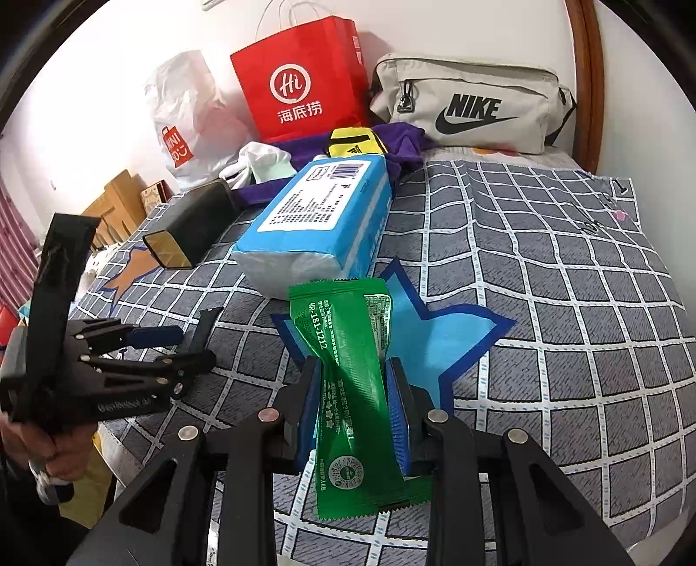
Q: Depth to the point at <436, 381>, please. Answer in centimeters.
A: 14
Q: What depth would a depth sensor at the camera report for the point at <262, 322>, in centimeters?
A: 20
Q: Check which of the point at <421, 432> and the point at <437, 198> is farther from the camera.
A: point at <437, 198>
